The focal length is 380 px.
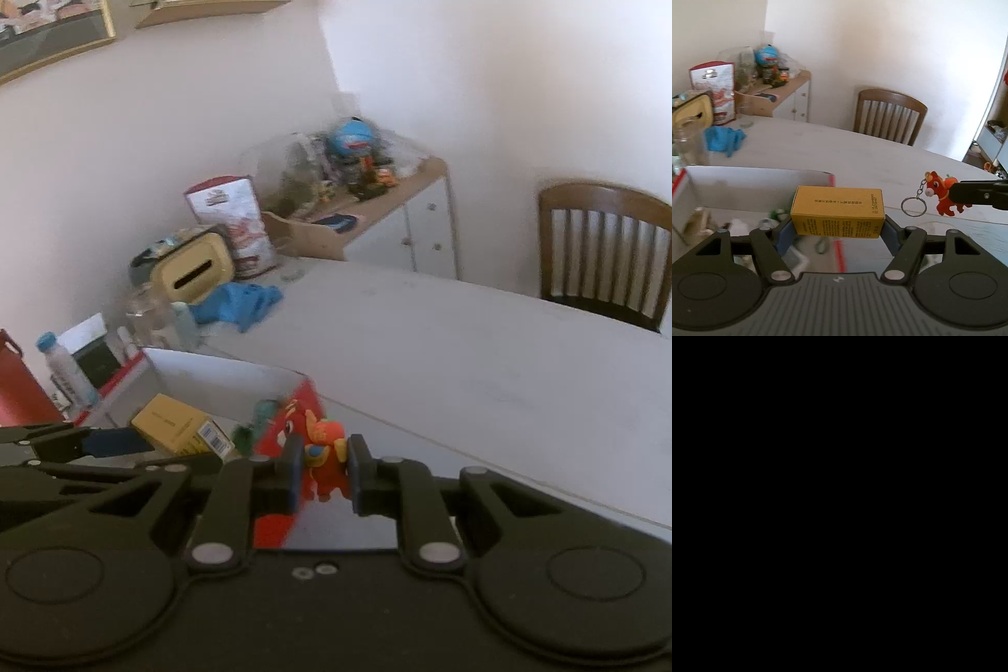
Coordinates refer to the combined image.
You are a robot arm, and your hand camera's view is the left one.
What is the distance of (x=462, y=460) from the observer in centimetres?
36.3

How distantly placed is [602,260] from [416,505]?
1154 mm

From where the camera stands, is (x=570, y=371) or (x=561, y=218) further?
(x=561, y=218)

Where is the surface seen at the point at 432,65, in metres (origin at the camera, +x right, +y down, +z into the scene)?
(0.293, -0.817, 0.927)

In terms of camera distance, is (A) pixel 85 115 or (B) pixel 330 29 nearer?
(A) pixel 85 115

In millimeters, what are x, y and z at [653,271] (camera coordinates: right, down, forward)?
(896, -194, 798)

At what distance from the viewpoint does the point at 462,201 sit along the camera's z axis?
116.8cm

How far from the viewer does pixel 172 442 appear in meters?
0.20

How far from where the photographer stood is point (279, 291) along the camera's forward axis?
2.393ft

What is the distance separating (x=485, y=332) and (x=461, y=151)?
0.82 m

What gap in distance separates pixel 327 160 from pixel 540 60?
28.62 inches

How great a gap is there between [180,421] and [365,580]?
7.34 inches

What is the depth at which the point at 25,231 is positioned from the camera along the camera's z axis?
22.52 inches

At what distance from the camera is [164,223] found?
82.8 cm

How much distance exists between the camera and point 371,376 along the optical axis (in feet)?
1.63

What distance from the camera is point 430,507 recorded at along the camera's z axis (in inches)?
2.79

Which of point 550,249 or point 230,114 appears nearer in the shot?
point 230,114
